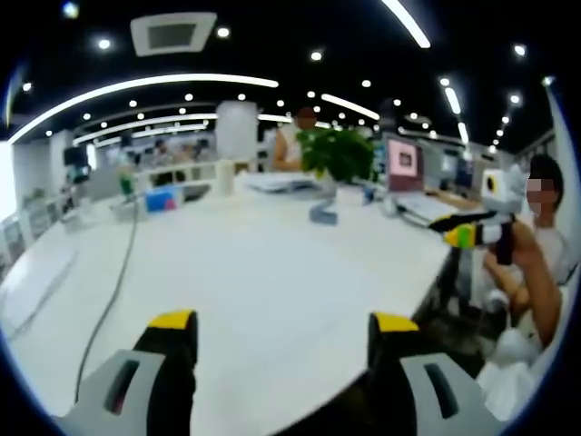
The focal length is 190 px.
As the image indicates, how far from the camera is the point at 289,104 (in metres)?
5.12

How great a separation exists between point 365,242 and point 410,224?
0.21m

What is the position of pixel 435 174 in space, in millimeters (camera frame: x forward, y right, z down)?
(4322, 4259, -1467)

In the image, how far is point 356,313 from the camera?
194 millimetres

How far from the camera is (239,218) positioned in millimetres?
474

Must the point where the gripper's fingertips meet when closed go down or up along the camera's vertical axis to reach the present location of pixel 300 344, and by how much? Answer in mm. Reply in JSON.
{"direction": "down", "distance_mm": 62}

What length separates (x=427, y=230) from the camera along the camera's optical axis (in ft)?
1.40

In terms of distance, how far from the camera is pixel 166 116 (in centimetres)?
416.7

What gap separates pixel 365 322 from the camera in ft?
0.59

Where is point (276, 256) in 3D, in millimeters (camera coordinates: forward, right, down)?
(311, -21, 51)

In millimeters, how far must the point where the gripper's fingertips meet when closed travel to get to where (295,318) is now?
84

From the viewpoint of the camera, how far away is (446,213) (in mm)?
555

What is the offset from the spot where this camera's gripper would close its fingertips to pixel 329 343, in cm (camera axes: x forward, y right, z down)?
(3.4, 4.2, 6.3)

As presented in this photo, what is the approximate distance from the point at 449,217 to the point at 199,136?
18.126ft

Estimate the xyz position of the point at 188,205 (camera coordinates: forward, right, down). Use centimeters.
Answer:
(58.0, -33.4, -6.5)

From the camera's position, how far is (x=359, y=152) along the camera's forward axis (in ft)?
2.01

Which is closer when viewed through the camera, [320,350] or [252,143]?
[320,350]

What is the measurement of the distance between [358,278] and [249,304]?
0.15 meters

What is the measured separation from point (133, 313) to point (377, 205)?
0.70 meters

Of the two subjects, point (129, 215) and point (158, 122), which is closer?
point (129, 215)

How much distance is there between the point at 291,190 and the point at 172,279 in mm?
557

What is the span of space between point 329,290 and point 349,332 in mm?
71

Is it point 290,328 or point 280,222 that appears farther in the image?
point 280,222

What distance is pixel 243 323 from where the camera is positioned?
0.18m

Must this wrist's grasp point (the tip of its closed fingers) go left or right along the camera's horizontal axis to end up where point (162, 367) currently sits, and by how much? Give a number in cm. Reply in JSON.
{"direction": "left", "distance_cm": 4.8}

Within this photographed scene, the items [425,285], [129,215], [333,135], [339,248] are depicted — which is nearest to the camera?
[425,285]

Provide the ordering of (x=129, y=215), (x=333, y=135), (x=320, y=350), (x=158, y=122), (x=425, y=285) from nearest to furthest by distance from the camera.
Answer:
(x=320, y=350)
(x=425, y=285)
(x=129, y=215)
(x=333, y=135)
(x=158, y=122)
